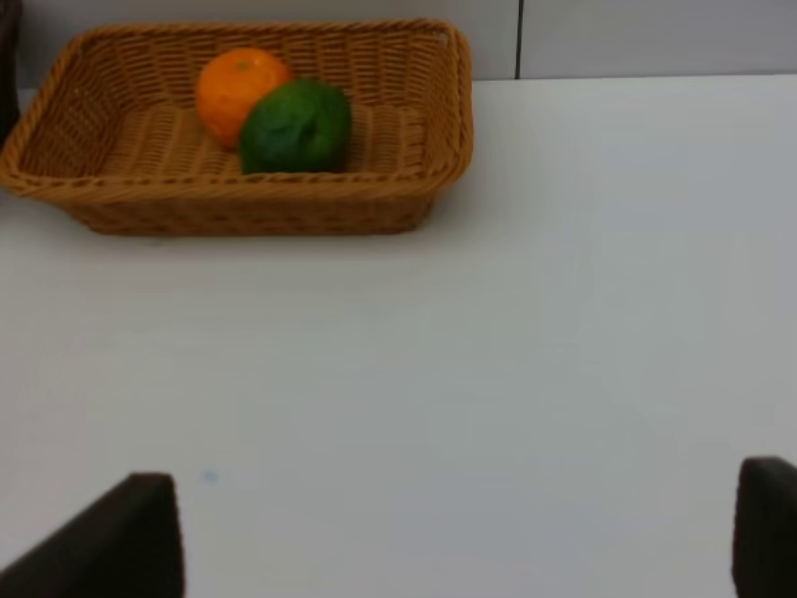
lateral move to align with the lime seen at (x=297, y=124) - 7.6 cm left.
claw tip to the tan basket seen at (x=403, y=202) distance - 40.3 cm.
